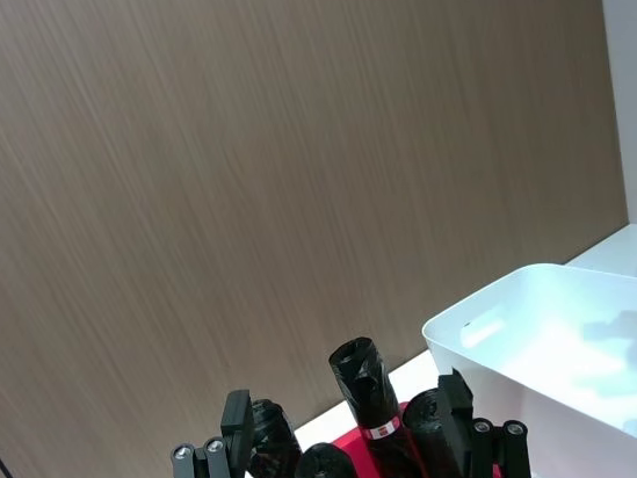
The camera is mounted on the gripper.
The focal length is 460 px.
what is distance of the spot at pixel <82, 236> to the camera
Reply in plain English.
Seen from the camera, the spot at pixel <82, 236> lies at a depth of 46.6 cm.
what is distance of the spot at pixel <507, 234> to the camera
Reply in plain English.
Seen from the camera, the spot at pixel <507, 234> lies at a depth of 71.6 cm.
what is distance of the spot at pixel <100, 244> to the camera
Reply in plain English.
Seen from the camera, the spot at pixel <100, 244> lies at a depth of 47.3 cm.
what is distance of the spot at pixel <457, 454> to the camera
Reply in plain English.
Seen from the camera, the spot at pixel <457, 454> lies at a depth of 15.3 cm.
what is distance of the spot at pixel <615, 45> to the camera
Reply in plain English.
Seen from the camera, the spot at pixel <615, 45> lies at a depth of 76.4 cm.
